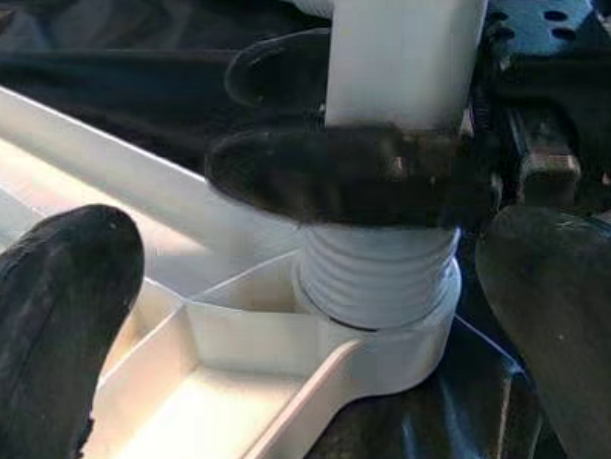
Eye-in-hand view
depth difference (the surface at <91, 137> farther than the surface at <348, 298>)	7.6 centimeters
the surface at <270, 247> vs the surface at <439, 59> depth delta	8.5 centimeters
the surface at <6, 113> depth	29.1 centimeters
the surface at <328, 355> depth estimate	19.3 centimeters
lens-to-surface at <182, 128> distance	30.7 centimeters
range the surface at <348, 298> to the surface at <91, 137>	14.4 centimeters
